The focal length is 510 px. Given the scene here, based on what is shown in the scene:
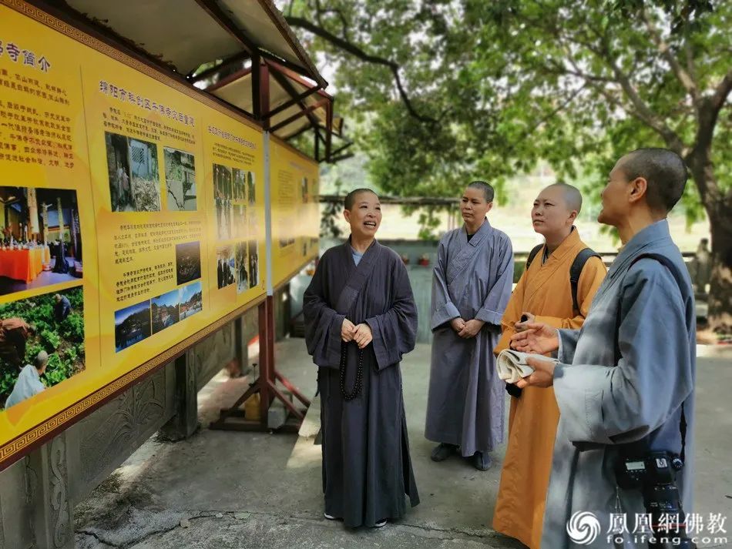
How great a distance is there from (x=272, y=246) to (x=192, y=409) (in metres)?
1.43

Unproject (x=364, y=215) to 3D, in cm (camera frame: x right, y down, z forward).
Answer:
(-1, -32, 275)

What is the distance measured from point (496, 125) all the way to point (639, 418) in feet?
31.6

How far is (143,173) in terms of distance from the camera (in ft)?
6.84

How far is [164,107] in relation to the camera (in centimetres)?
228

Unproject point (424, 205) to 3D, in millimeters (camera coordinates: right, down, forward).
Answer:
(999, -1190, 8734)

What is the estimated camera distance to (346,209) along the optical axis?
285 centimetres

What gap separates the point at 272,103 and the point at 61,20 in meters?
3.69

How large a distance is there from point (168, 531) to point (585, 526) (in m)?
2.23

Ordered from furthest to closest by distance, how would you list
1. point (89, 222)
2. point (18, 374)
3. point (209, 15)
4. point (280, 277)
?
1. point (280, 277)
2. point (209, 15)
3. point (89, 222)
4. point (18, 374)

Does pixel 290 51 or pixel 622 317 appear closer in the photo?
pixel 622 317

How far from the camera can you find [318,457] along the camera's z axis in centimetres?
370

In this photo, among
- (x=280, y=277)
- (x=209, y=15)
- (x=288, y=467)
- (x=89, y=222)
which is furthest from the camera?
(x=280, y=277)

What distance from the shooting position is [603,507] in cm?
158

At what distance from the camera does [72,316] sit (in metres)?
1.66

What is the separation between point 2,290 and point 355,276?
1.69m

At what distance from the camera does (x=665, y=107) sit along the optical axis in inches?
333

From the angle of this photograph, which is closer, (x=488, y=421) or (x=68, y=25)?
(x=68, y=25)

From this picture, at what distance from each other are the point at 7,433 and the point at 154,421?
218 centimetres

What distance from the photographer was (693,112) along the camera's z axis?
8.35 m

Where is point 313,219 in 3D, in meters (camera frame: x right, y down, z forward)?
(-0.65, -0.68, 6.32)

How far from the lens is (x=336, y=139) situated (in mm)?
14891

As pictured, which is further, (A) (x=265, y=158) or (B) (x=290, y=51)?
(A) (x=265, y=158)
